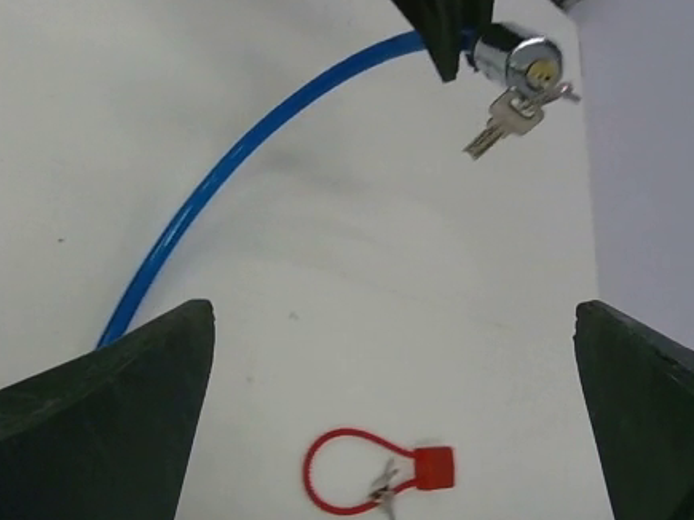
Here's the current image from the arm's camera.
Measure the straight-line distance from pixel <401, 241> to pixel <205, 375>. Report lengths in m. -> 0.443 m
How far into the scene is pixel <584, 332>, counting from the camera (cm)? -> 13.5 cm
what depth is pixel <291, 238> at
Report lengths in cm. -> 50.3 cm
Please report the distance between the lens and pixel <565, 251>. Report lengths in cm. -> 73.9 cm
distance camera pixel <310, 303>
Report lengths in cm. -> 49.8 cm
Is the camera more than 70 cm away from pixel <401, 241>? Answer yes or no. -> No
